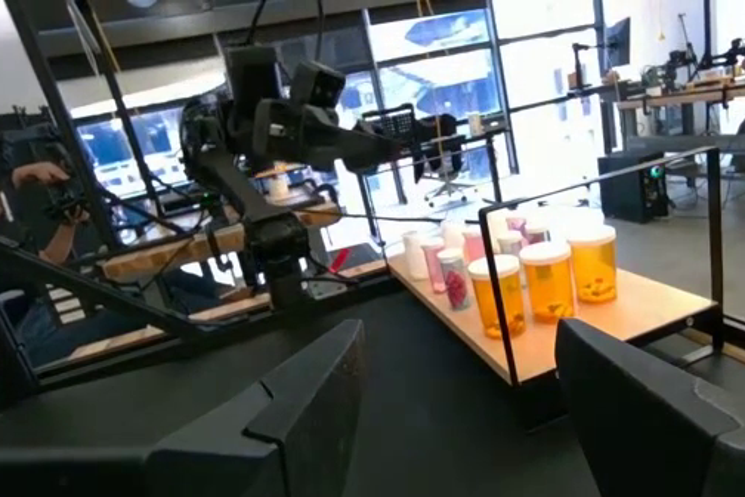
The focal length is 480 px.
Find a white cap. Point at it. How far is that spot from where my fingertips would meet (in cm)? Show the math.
Where the fingertips would meet: pixel (473, 343), depth ~ 10.9 cm
White cap: pixel (541, 253), depth ~ 43.1 cm
Forward = object depth - fingertip depth = 43.1 - 10.9 = 32.2 cm
Right of the fingertips ~ 9.3 cm
Down from the fingertips ~ -2.6 cm
Distance = sqrt(forward**2 + right**2 + down**2) = sqrt(32.2**2 + 9.3**2 + (-2.6)**2) = 33.6 cm
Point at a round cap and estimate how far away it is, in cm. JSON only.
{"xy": [594, 235], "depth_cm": 44.2}
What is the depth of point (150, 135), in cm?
350.8
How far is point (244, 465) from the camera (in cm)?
5.1
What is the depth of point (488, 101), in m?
4.46
